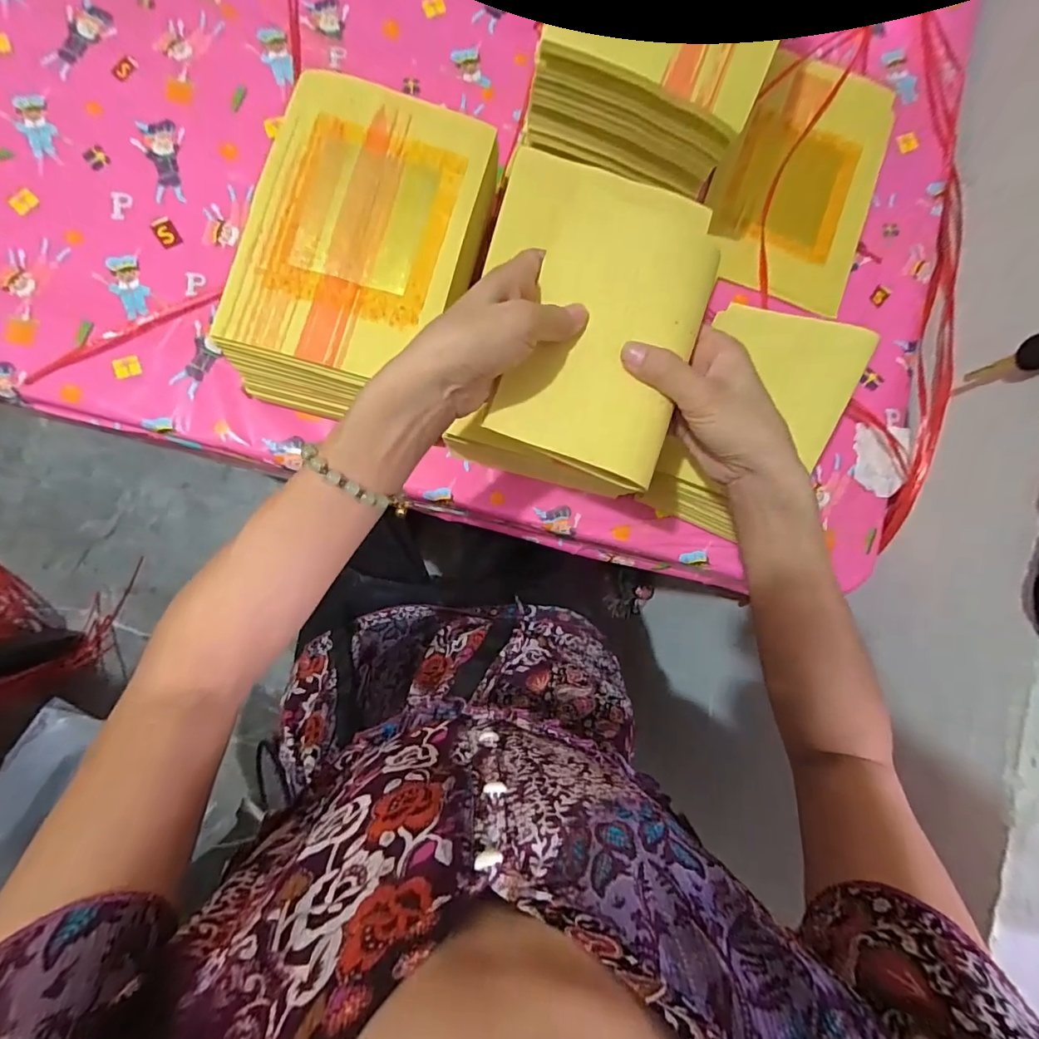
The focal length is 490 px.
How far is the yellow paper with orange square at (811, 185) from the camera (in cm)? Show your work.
Edge pixels: (829, 62), (756, 291)
Real size ≈ 24.4 cm
Size in the image = √((829 − 756)² + (291 − 62)²) = 240 px
Depth = focal length × real size / size in the image = 490 × 24.4 / 240 = 49.8 cm
